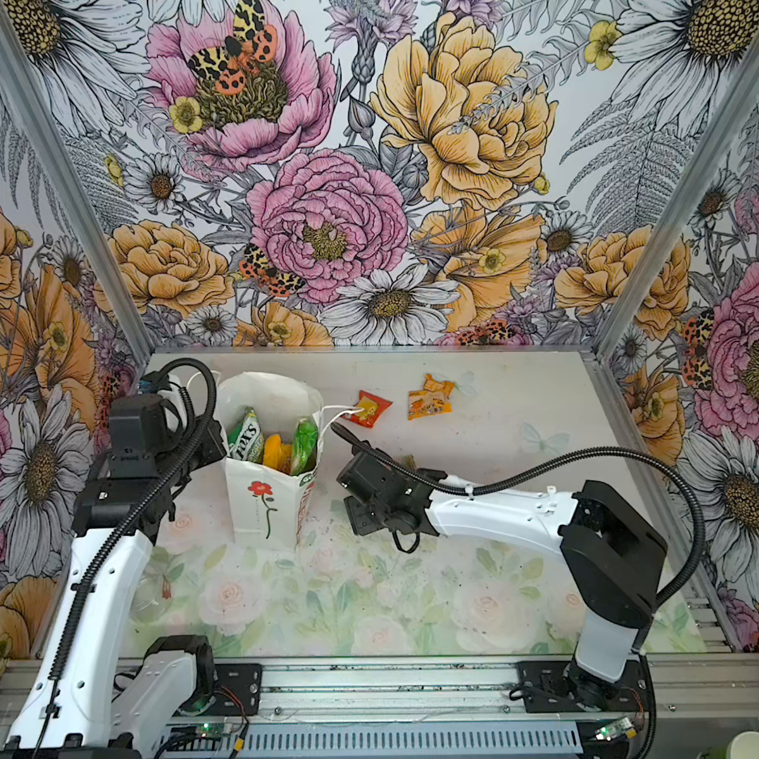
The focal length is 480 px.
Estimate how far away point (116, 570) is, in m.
0.46
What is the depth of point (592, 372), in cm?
121.3
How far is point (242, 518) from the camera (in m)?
0.82
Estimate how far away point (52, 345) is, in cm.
88.7
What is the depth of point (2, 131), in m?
0.76
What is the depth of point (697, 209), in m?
0.95
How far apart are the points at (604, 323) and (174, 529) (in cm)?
111.6
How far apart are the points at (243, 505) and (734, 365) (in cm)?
89.6
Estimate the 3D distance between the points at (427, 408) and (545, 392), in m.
0.31
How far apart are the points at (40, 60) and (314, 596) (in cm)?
99.6
